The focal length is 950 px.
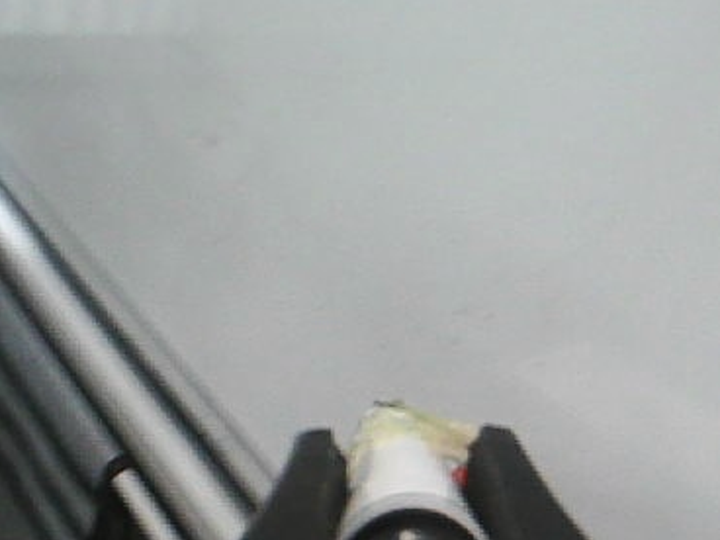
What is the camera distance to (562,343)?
0.951 feet

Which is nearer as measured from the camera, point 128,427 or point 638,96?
point 638,96

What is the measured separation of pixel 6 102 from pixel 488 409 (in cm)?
44.9

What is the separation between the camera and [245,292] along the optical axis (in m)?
0.433

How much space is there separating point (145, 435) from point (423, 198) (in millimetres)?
259

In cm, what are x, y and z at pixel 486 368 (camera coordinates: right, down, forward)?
(4.2, 3.3, 31.8)

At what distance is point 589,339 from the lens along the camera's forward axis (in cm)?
28.1

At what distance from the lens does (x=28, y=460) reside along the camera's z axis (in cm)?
66.9

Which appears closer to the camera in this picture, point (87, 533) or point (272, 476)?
point (272, 476)

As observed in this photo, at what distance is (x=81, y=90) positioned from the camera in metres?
0.547

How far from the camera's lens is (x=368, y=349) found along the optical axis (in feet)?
1.202

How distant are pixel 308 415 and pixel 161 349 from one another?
13.1 centimetres

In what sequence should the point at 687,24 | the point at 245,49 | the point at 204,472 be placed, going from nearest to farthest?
the point at 687,24, the point at 245,49, the point at 204,472

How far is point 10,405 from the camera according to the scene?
68.4 centimetres

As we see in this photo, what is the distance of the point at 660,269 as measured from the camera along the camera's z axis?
0.257 m

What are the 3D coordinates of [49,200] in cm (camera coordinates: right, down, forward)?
(-19.1, -4.3, 60.3)

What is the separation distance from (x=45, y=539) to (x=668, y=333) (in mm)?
520

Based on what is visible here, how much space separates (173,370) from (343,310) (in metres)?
0.151

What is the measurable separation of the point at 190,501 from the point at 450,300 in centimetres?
22.6

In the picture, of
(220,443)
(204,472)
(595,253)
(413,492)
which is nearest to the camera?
(413,492)

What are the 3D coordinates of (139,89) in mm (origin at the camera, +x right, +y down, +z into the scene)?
(-111, -92, 491)

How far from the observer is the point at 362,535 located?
8.1 cm

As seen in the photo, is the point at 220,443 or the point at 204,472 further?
the point at 204,472
